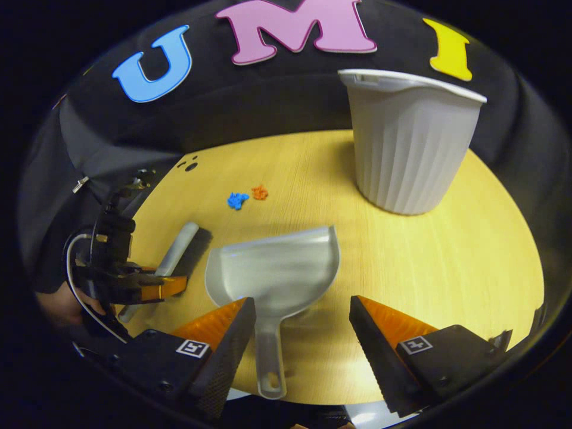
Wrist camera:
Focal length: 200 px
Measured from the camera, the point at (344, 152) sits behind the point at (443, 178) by 287 millimetres.
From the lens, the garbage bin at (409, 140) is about 182 millimetres away.
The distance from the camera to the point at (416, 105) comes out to 136 millimetres.
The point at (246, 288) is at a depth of 265 millimetres.
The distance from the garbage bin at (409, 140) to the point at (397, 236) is 177 millimetres.
